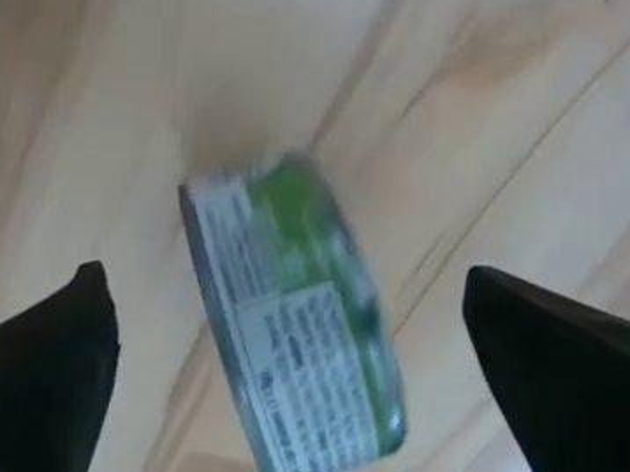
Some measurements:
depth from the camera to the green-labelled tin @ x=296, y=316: 11 cm
